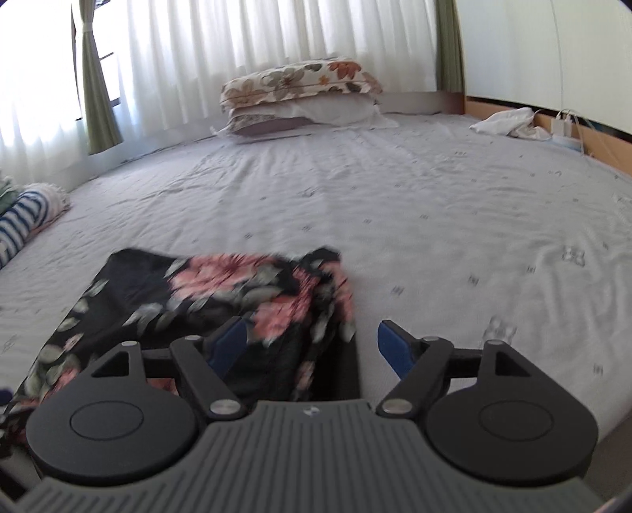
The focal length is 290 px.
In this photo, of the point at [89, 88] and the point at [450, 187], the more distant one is the point at [89, 88].
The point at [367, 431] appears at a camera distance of 4.8 centimeters.
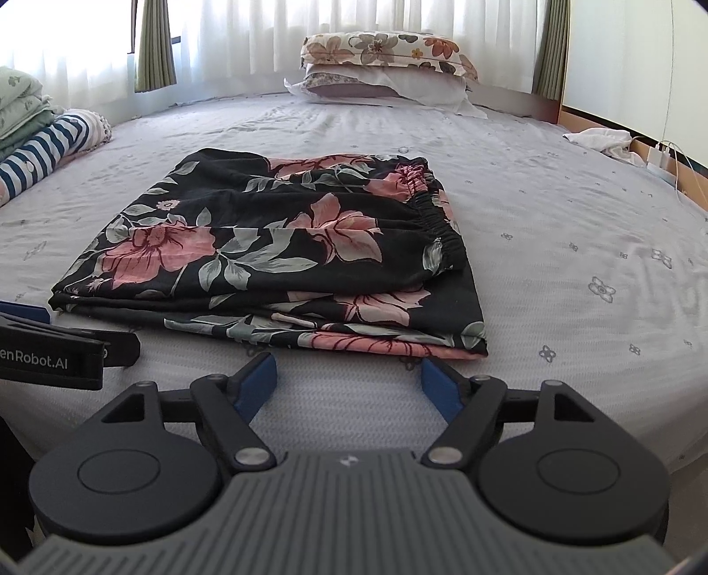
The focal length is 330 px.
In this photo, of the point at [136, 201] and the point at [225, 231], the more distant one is the point at [136, 201].
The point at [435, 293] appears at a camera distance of 19.8 centimeters.
